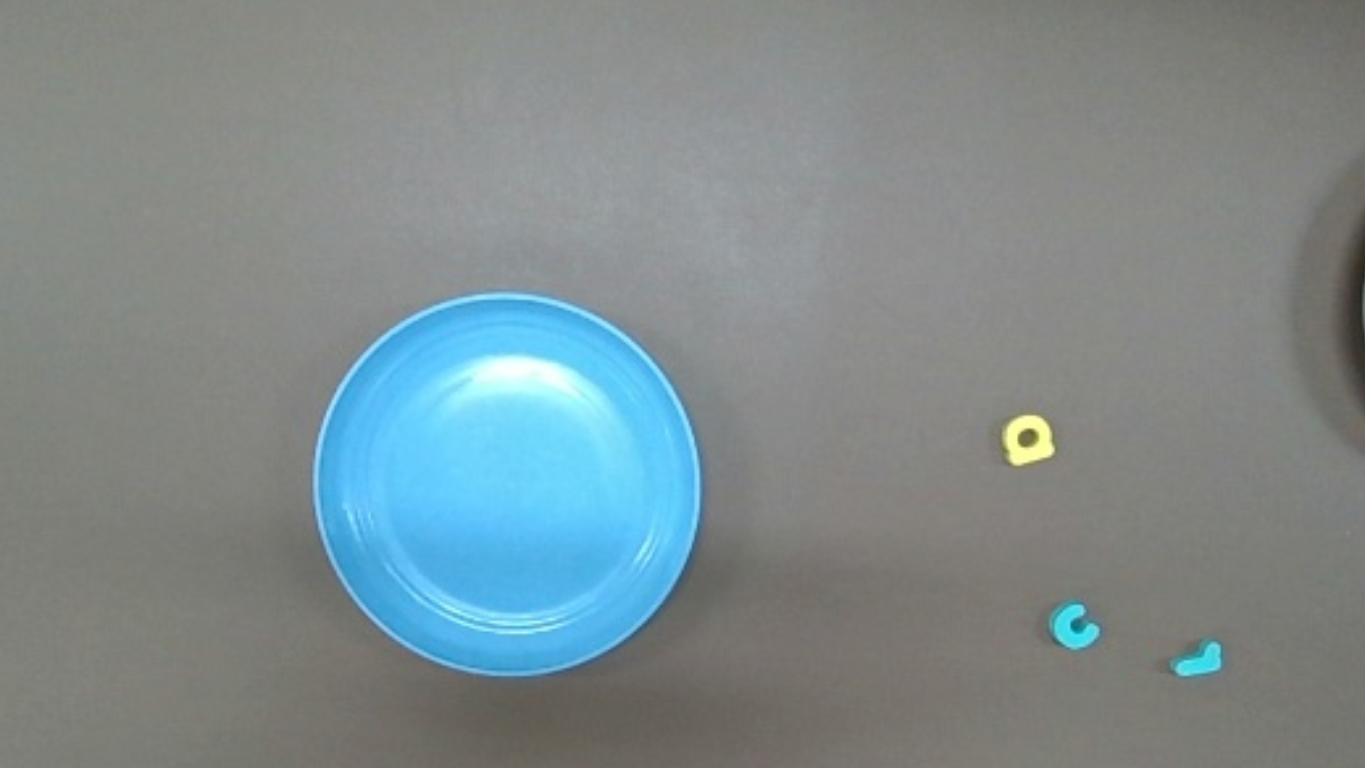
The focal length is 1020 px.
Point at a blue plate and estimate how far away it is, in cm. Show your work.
Position in the image: (506, 453)
Edge pixels: (316, 485), (700, 485)
Size in pixels = 700 - 316 = 384 px
Real size: about 19.7 cm
Distance = focal length * real size / size in pixels = 1020 * 19.7 / 384 = 52.3 cm
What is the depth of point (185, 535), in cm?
54.8
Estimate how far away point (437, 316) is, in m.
0.51
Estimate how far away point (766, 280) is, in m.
0.53
